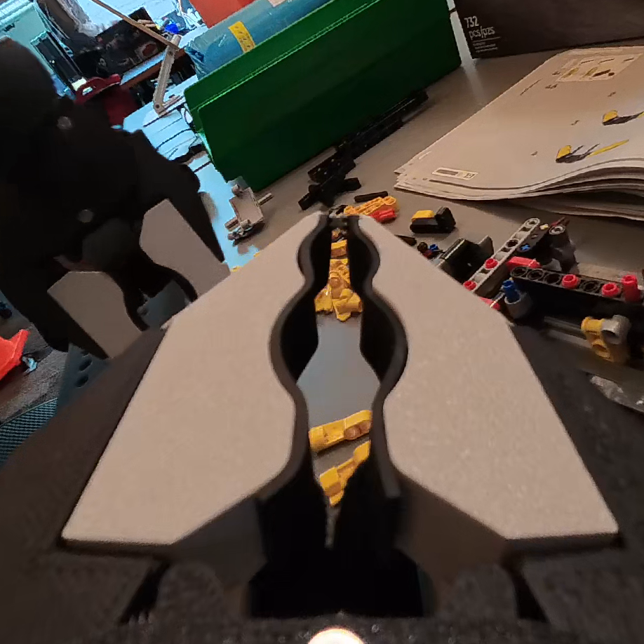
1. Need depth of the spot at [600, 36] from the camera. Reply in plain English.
The range from the camera to the spot at [600, 36] is 44.3 cm.
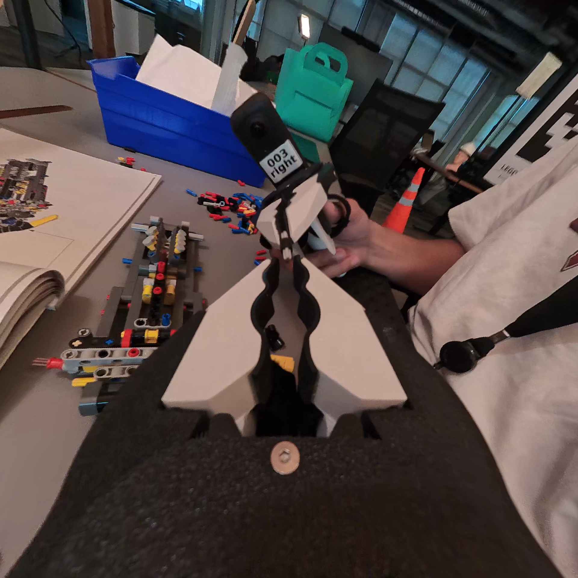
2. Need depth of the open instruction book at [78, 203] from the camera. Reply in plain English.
The range from the camera to the open instruction book at [78, 203] is 27.0 cm.
